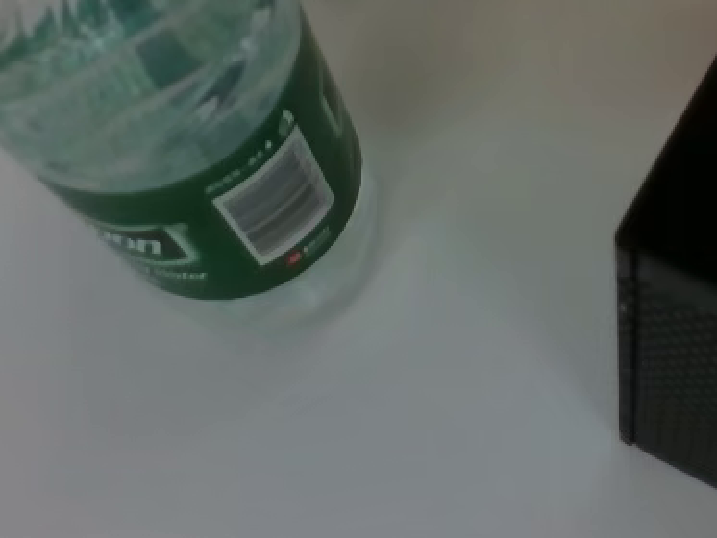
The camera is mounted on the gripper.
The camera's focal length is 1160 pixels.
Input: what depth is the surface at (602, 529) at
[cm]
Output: The depth is 24.3 cm.
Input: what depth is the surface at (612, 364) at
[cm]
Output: The depth is 25.7 cm.
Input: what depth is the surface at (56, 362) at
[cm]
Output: The depth is 28.7 cm.
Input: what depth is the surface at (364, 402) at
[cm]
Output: The depth is 26.6 cm.
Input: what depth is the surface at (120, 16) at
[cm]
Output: The depth is 17.8 cm.
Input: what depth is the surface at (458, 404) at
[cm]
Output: The depth is 26.1 cm.
